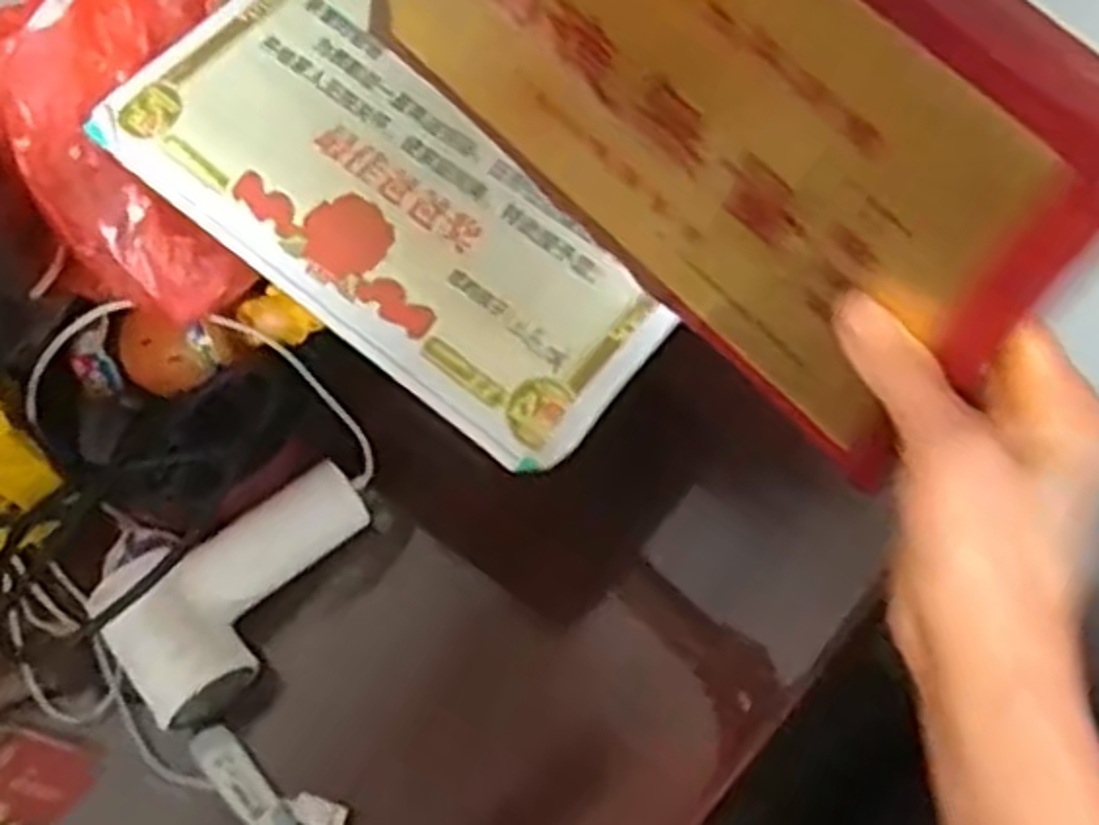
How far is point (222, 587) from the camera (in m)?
0.625
